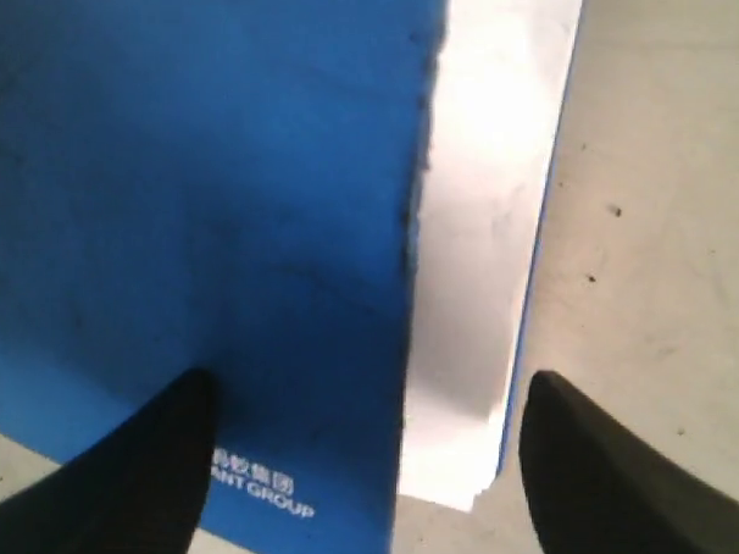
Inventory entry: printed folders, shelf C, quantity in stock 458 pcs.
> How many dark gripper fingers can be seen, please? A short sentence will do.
There are two dark gripper fingers in view.
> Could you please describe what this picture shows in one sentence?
A blue item with a white company logo, open to show a white layer inside, lies on a pale, speckled surface between two dark, blurry gripper fingers.
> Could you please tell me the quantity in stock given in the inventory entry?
458 pcs
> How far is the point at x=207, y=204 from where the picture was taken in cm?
11.1 cm
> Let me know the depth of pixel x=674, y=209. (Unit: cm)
12.7 cm
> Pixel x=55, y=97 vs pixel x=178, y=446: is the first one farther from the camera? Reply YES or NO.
YES
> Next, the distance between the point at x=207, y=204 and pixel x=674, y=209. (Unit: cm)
9.6 cm
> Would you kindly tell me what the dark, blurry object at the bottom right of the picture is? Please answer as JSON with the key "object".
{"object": "gripper finger"}
